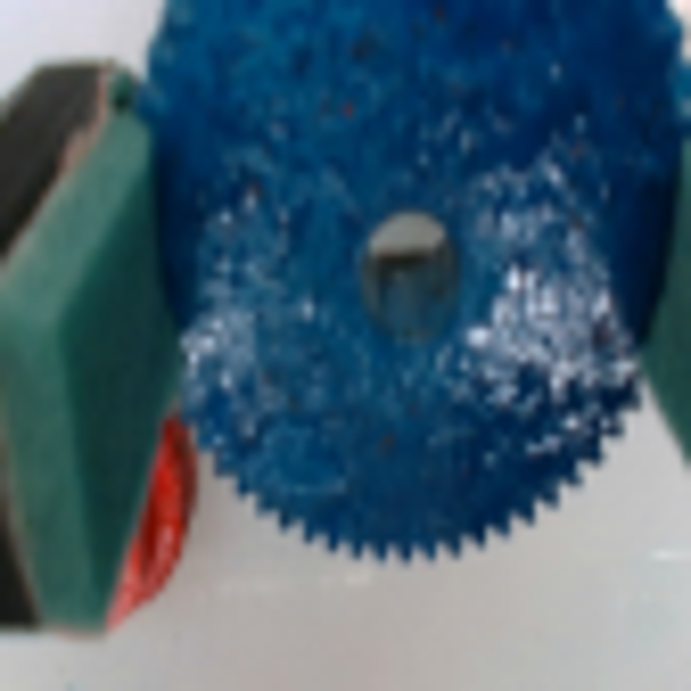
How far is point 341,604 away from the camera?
0.35m

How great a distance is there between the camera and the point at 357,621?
34.6cm

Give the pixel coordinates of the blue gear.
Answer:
(390,374)

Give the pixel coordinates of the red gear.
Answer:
[160,514]
